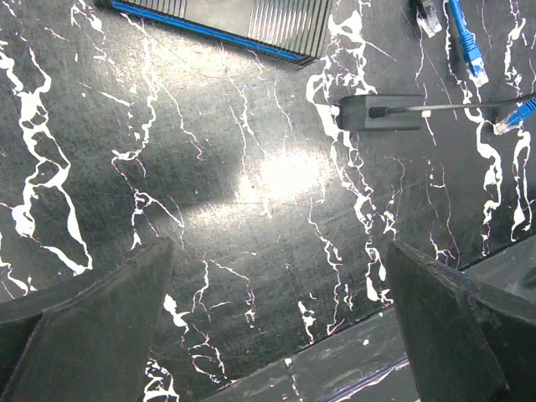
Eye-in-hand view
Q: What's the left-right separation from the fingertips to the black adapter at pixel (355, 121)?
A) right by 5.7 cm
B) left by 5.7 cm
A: A
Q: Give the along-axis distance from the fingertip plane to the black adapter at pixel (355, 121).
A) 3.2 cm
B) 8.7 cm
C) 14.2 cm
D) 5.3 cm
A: C
